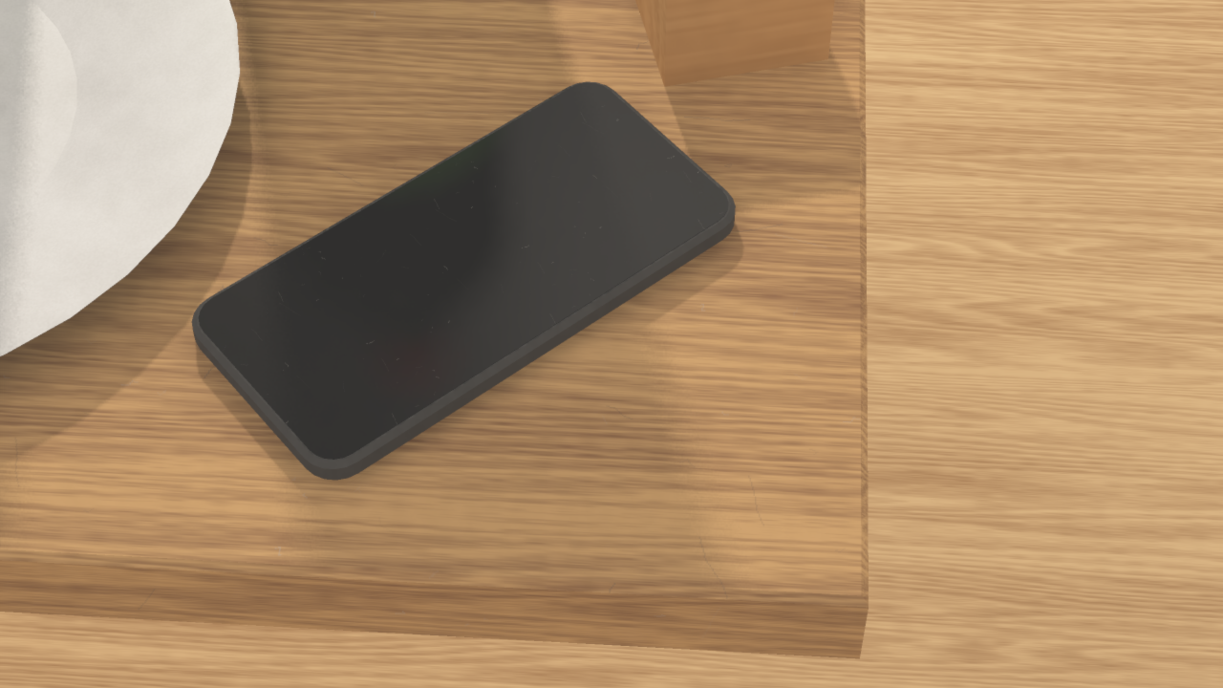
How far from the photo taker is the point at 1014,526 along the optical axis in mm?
1389

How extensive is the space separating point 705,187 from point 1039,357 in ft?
2.810

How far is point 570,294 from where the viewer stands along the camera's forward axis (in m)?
0.624

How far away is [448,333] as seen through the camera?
0.616 metres

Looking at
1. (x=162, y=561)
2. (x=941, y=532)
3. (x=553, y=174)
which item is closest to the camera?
(x=162, y=561)

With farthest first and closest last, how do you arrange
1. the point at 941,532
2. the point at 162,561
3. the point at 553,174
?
the point at 941,532, the point at 553,174, the point at 162,561

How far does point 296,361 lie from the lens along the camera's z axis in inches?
24.04

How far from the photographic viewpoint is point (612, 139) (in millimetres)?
659

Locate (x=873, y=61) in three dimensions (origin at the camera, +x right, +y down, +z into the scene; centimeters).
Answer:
(18.5, -19.9, 162.6)

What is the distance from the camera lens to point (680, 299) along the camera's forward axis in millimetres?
634

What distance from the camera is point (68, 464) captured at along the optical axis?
0.600m

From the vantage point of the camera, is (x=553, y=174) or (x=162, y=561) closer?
(x=162, y=561)

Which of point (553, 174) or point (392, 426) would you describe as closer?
point (392, 426)

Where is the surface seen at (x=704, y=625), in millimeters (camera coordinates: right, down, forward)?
(24, 72, 589)

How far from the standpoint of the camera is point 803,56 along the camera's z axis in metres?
0.686

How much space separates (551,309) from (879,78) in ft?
3.379

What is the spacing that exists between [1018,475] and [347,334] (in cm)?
86.2

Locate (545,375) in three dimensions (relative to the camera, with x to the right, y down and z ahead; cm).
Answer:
(-1.8, 0.8, 61.8)

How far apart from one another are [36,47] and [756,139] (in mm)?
216

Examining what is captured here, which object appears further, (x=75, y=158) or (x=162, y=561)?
(x=75, y=158)

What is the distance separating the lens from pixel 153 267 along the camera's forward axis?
641 millimetres

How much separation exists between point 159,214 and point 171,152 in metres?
0.024

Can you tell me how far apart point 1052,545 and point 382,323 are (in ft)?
2.753
